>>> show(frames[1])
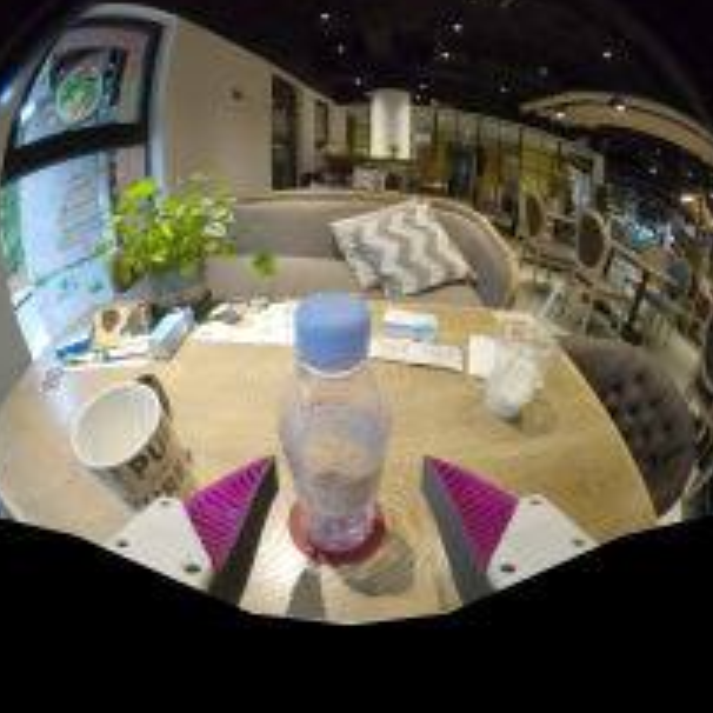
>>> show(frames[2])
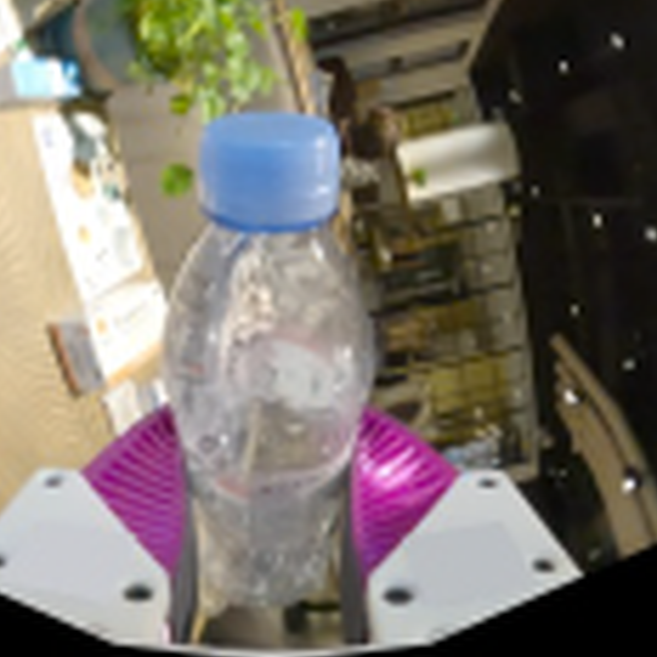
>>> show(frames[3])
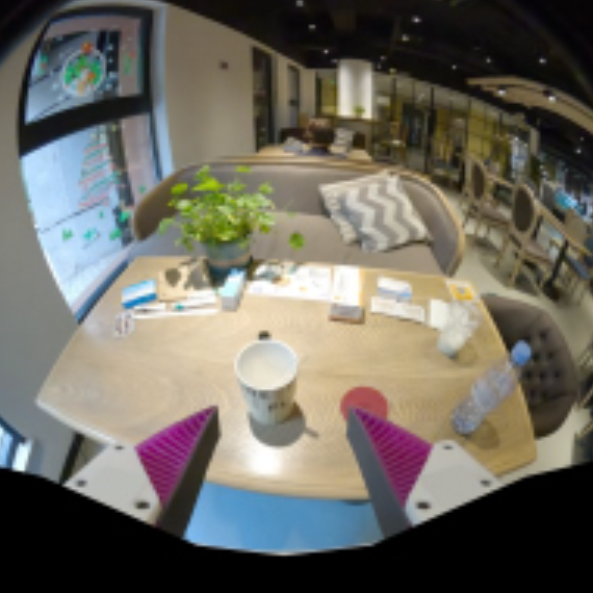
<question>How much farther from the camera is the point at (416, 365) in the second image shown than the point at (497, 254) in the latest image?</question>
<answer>399.9 cm</answer>
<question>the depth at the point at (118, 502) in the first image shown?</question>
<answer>About 23.1 cm</answer>
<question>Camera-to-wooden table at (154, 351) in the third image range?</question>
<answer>About 54.2 cm</answer>
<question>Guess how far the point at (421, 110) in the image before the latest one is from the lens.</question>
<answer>About 546.3 cm</answer>
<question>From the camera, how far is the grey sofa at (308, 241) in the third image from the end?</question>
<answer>About 142.4 cm</answer>
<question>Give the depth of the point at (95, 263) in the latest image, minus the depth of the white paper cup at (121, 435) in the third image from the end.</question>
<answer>102.3 cm</answer>
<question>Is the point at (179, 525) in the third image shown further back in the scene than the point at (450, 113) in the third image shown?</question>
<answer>No</answer>
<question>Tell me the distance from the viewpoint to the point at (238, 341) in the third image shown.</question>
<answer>About 57.8 cm</answer>
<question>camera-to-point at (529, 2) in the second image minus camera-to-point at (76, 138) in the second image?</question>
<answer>About 282.1 cm</answer>
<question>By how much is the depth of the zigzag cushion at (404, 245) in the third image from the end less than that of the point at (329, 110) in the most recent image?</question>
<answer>347.8 cm</answer>
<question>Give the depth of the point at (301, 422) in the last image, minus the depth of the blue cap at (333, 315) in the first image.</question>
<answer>32.0 cm</answer>
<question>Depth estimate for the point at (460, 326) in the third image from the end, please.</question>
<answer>About 56.7 cm</answer>
